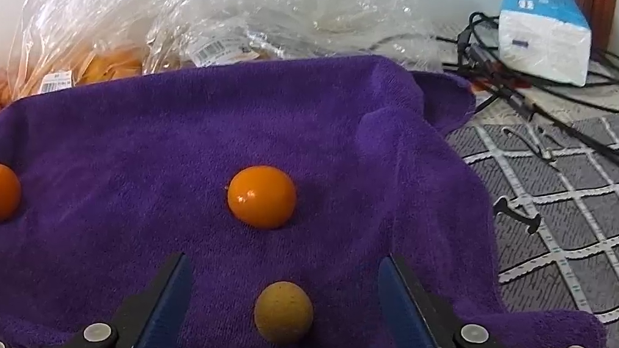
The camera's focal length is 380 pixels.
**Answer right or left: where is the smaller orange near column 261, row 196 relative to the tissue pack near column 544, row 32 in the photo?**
Left.

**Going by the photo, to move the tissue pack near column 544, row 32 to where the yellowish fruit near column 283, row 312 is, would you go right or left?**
Left.

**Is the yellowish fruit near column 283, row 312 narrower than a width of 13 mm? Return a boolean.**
False

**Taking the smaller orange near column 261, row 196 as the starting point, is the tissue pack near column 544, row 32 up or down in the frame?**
Up.

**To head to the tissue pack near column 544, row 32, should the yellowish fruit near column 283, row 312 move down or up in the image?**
Up.

